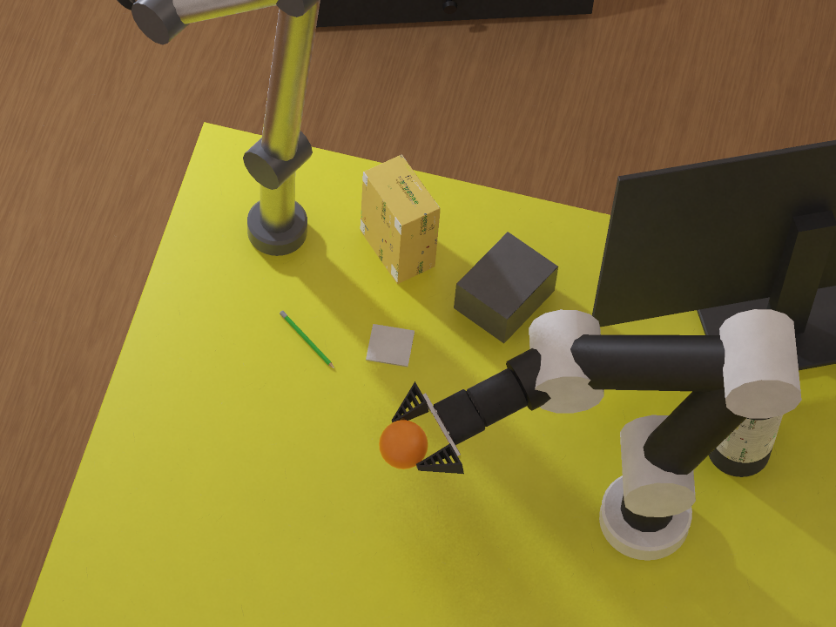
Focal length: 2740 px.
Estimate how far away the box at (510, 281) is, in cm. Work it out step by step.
Actual span ≈ 13.5 cm
Edge pixels: (473, 321), (538, 252)
Span in pixels = √((538 - 473)² + (321 - 252)²) = 95 px
Depth = focal length · actual span / span in pixels = 2740 · 13.5 / 95 = 389.4 cm
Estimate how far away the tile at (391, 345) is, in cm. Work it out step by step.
Actual span ≈ 5.9 cm
Edge pixels: (369, 342), (411, 348)
Span in pixels = √((411 - 369)² + (348 - 342)²) = 42 px
Depth = focal length · actual span / span in pixels = 2740 · 5.9 / 42 = 384.9 cm
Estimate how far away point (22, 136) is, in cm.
486.0
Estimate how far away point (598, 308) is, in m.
3.76
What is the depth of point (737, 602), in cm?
366.8
